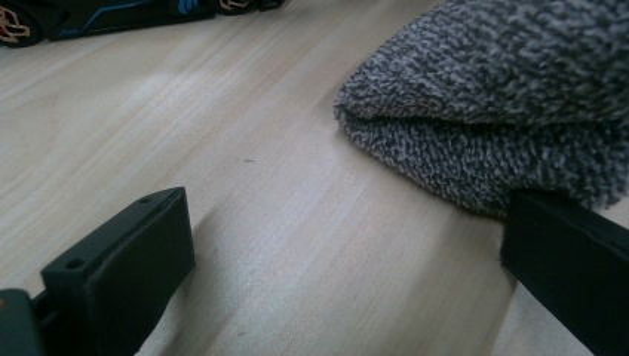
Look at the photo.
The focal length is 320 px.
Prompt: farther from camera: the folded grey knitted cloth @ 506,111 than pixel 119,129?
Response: No.

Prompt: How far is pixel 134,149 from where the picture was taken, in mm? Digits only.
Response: 115

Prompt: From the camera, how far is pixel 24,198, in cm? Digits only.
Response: 11

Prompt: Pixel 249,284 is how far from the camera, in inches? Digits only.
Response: 4

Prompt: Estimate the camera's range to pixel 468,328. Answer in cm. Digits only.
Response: 9

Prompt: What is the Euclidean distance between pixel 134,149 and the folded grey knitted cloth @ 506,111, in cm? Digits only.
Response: 12

